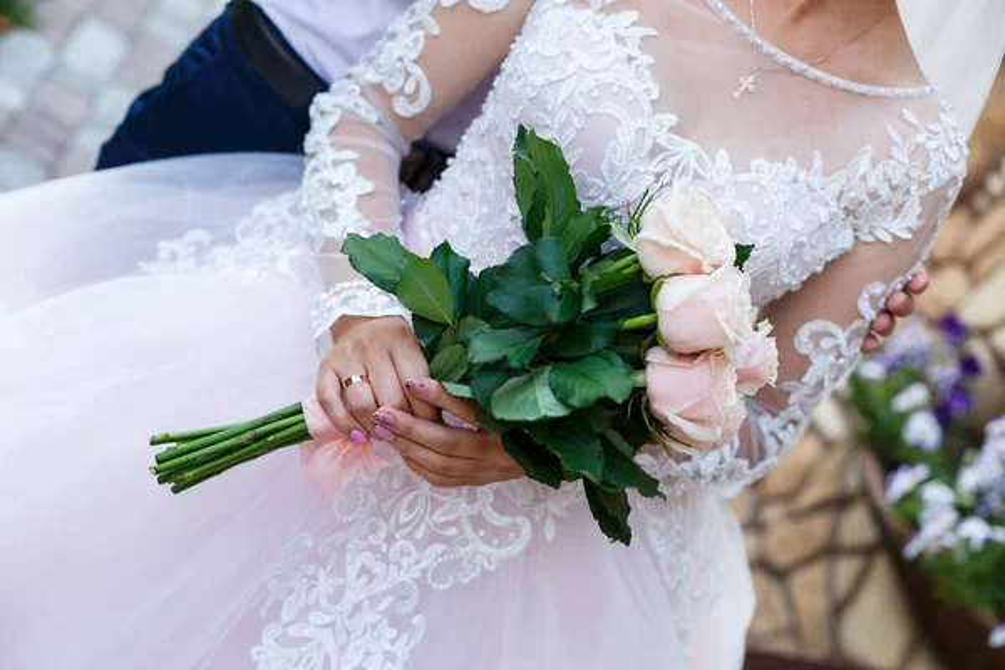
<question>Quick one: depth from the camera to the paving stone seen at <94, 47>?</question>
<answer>Roughly 2.45m from the viewpoint.</answer>
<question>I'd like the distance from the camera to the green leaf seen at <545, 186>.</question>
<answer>Roughly 1.08m.</answer>
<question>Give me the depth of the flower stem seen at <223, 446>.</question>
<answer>The depth is 1.11m.</answer>
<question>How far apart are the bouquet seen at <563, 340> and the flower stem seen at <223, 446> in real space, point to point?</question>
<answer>approx 0.27m</answer>
